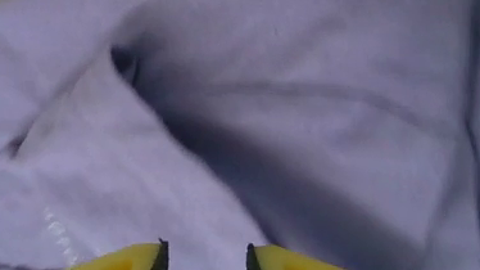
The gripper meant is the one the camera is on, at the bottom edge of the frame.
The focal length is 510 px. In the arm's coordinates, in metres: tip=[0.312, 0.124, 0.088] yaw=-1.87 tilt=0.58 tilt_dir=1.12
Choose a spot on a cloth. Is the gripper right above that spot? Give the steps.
Cloth: pixel (353, 71)
Where the gripper would land: (342, 122)
Offset right in the picture ≈ 0.001 m
Offset up in the picture ≈ 0.016 m
Picture right, in the arm's axes = (cos(yaw), sin(yaw)) = (cos(-1.87), sin(-1.87)) = (-0.295, -0.956)
Picture up, in the arm's axes = (-sin(yaw), cos(yaw)) = (0.956, -0.295)
Move = offset right × picture right + offset up × picture up = 0.001 × (-0.295, -0.956) + 0.016 × (0.956, -0.295) = (0.015, -0.006) m
New position = tip + move = (0.312, 0.124) + (0.015, -0.006) = (0.327, 0.118) m
Length of the move = √(0.015² + (-0.006)²) = 0.016 m
Lined up (within 0.02 m)? 0.016 < 0.02, so yes
